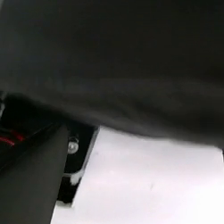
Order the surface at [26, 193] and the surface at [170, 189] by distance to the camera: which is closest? The surface at [26, 193]
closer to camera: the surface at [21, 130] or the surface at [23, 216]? The surface at [23, 216]
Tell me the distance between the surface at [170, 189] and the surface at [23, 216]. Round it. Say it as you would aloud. Twenty-two centimetres
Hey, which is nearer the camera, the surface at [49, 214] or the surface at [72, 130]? The surface at [49, 214]
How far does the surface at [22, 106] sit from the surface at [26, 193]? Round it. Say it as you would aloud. Sixteen centimetres
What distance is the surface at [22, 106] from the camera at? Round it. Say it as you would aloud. Twenty-six centimetres
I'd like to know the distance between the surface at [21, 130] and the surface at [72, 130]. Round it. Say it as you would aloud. Four centimetres
